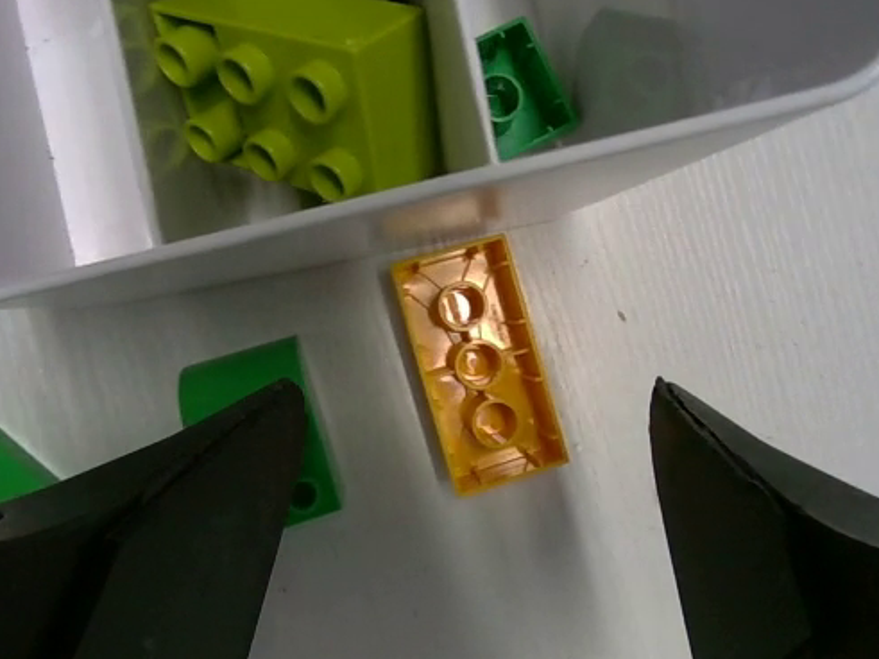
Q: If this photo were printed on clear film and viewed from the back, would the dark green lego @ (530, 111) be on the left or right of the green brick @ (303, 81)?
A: Left.
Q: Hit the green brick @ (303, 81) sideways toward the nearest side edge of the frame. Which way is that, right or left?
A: Left.
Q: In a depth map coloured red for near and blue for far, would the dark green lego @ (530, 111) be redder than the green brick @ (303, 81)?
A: No.
